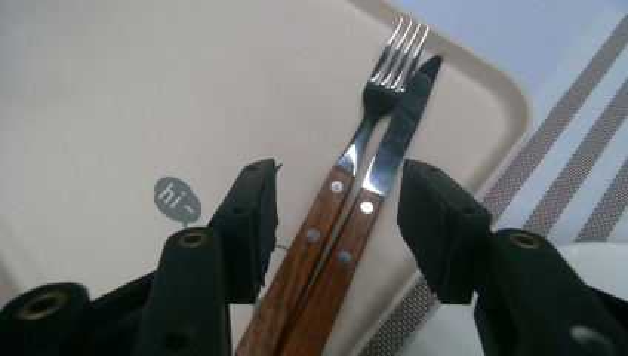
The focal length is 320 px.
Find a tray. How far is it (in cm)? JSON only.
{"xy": [165, 89], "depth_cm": 19.8}
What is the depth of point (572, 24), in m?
0.218
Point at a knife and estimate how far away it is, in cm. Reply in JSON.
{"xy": [310, 330], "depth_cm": 13.3}
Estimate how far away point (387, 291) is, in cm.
14.6
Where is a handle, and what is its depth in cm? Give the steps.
Pixel: (267, 331)
Opposite edges: (283, 259), (312, 274)
Apparent span = sqrt((312 - 283)**2 + (274 - 259)**2) = 33 px
Real span ~ 1.5 cm
Depth = focal length * real span / apparent span = 320 * 1.5 / 33 = 14.5 cm
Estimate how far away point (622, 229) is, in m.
0.161
